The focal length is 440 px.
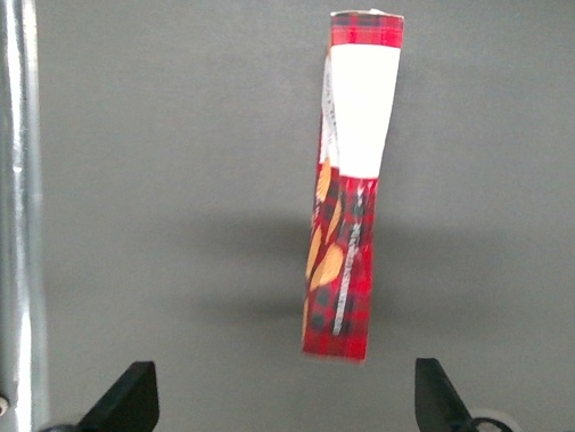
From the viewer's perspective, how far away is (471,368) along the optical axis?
386 mm

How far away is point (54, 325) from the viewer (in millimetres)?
419

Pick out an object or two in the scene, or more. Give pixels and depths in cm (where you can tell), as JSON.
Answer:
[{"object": "metal rail", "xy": [6, 170]}, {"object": "red cookie box", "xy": [346, 193], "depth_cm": 26.9}]

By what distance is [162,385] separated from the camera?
1.375 ft

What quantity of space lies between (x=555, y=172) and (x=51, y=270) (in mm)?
447

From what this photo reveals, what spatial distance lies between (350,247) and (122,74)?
24.5cm

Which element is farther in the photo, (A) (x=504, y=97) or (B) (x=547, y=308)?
(B) (x=547, y=308)

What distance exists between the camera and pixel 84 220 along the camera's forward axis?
400 millimetres

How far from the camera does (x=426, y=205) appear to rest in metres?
0.37

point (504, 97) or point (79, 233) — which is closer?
point (504, 97)

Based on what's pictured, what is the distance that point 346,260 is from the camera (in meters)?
0.28

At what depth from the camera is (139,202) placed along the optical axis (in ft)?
1.29

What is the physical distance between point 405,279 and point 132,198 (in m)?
0.25

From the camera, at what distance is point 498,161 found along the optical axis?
0.36 meters

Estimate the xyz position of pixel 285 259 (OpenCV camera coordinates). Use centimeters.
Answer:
(-0.1, 3.8, 38.8)

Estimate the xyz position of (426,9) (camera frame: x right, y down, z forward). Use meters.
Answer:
(0.110, -0.163, 0.344)

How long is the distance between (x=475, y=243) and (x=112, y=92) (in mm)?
332

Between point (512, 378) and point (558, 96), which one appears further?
point (512, 378)
